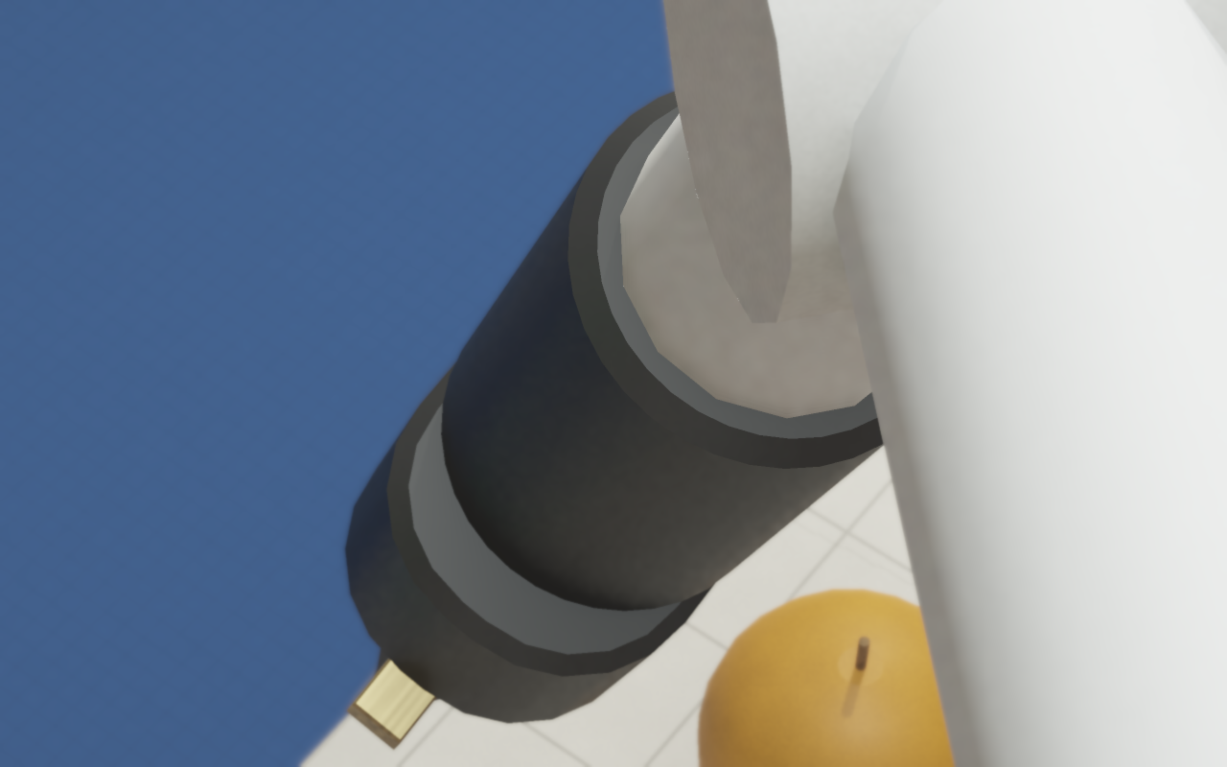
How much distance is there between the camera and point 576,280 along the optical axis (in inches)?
14.10

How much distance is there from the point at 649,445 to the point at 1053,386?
136mm

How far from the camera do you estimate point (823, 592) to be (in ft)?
2.152

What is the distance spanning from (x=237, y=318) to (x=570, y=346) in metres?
1.551

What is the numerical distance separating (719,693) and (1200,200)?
1.343ft

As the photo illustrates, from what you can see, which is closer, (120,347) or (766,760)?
(766,760)

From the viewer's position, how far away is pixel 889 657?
0.633 m

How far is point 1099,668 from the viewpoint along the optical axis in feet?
0.683

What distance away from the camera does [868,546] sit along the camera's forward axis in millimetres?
728

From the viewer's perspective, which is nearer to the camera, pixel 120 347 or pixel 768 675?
pixel 768 675

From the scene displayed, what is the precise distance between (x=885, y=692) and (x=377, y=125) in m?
1.414

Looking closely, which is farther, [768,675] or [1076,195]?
[768,675]

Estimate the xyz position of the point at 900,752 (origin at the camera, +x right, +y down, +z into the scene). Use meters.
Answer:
(0.062, 0.080, 0.623)

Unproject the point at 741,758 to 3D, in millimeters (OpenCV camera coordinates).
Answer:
(28, 83, 633)

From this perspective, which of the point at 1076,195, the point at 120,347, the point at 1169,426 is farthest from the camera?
the point at 120,347

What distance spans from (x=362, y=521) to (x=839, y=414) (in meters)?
0.110

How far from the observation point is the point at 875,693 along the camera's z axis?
627 millimetres

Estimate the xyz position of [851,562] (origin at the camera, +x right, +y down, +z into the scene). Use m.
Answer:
(0.060, 0.045, 0.725)

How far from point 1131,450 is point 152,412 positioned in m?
1.659

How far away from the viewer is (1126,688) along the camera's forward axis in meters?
0.206

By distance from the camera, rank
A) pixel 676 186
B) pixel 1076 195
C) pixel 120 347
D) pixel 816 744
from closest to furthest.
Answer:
pixel 1076 195 < pixel 676 186 < pixel 816 744 < pixel 120 347

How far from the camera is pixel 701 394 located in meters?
0.355

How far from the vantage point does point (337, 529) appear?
1.792 m
